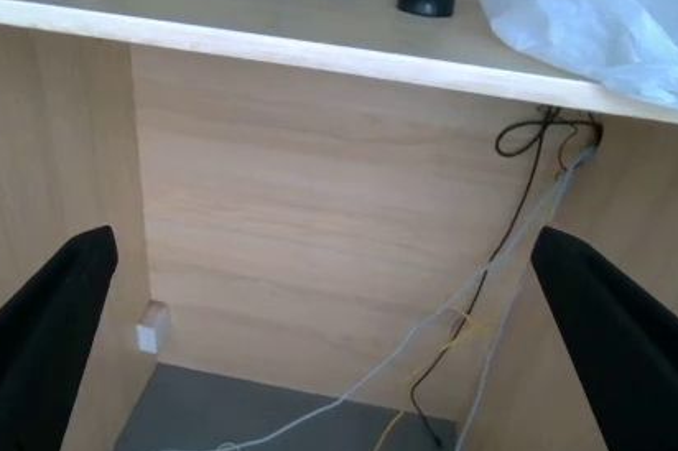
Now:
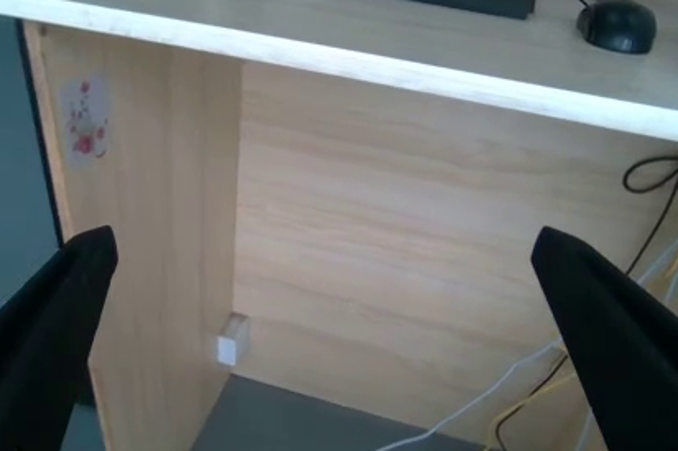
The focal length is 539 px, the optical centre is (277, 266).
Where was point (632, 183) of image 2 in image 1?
[503, 148]
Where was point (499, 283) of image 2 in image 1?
[397, 252]
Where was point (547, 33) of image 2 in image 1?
[371, 3]
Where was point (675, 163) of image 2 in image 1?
[536, 127]
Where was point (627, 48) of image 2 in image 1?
[431, 12]
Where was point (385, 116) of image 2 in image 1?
[272, 96]
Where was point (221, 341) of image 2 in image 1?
[140, 330]
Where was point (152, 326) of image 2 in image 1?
hidden
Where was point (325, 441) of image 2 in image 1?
[250, 419]
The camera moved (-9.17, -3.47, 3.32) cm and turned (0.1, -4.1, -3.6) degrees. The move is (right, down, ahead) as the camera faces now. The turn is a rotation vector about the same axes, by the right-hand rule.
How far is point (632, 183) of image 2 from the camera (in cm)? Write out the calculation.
Same point in image 1: (503, 148)
Lens distortion: too large to triangulate
Depth by eye ≈ 73.4 cm
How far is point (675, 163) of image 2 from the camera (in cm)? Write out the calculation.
Same point in image 1: (536, 127)
Lens distortion: too large to triangulate
Depth by eye ≈ 70.1 cm
